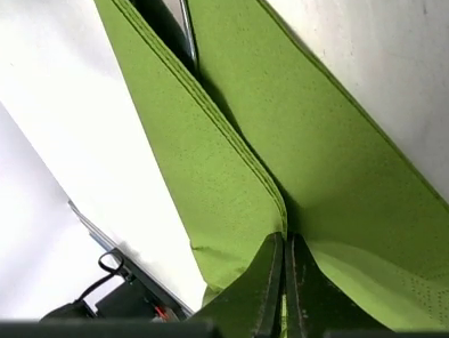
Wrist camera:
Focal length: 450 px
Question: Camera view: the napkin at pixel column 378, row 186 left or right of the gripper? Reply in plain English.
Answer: My answer: right.

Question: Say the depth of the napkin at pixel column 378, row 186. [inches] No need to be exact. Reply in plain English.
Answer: I'd say 5 in.

